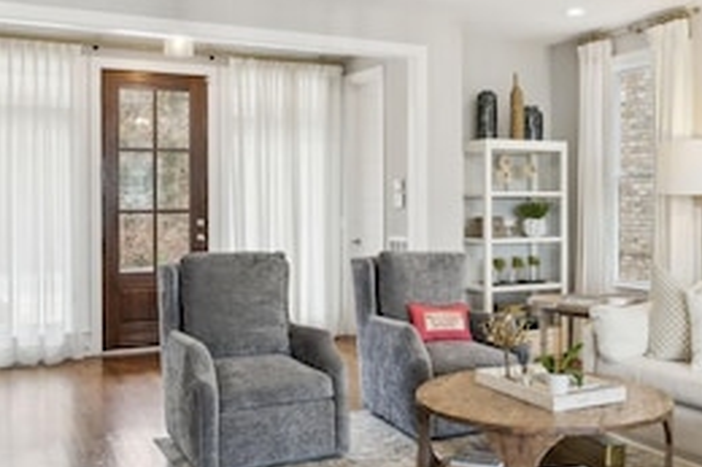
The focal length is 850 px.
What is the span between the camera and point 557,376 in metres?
3.19

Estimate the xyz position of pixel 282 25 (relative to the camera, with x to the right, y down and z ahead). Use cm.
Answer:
(-43, -135, 549)

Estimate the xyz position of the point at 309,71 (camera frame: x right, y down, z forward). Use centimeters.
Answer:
(-34, -142, 743)

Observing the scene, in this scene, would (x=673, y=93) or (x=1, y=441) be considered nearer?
(x=1, y=441)

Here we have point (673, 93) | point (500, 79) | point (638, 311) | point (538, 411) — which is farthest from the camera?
point (500, 79)

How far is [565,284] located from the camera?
6776 millimetres

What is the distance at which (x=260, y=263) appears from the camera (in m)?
4.53

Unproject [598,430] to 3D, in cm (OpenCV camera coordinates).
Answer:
(87, 69, 293)

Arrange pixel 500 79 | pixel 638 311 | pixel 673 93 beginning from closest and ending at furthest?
1. pixel 638 311
2. pixel 673 93
3. pixel 500 79

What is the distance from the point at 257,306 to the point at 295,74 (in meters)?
3.41

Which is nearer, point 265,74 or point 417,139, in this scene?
point 417,139

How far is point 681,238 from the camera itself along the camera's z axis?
220 inches

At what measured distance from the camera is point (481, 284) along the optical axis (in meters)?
6.49

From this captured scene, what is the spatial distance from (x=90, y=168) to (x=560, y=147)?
3703 mm

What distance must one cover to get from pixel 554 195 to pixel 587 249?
1.66ft

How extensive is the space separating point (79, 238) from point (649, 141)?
4460 millimetres

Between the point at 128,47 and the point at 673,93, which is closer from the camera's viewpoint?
the point at 673,93

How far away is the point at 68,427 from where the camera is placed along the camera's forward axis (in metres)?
4.86

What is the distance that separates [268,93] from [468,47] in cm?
177

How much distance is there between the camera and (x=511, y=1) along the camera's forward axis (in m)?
5.58

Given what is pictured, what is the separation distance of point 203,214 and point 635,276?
11.7ft

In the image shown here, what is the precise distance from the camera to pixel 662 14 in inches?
228

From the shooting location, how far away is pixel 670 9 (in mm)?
5703
